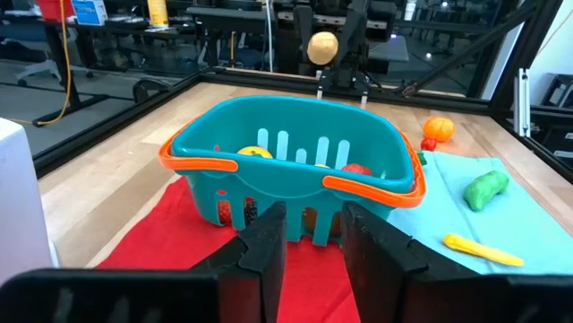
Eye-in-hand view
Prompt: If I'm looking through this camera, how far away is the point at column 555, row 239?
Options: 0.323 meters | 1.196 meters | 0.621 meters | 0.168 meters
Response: 0.323 meters

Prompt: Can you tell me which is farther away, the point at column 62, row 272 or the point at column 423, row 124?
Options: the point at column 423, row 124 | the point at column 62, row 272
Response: the point at column 423, row 124

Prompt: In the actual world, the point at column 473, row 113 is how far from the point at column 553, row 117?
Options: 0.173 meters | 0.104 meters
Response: 0.173 meters

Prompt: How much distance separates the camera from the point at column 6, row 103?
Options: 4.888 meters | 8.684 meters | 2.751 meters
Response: 2.751 meters

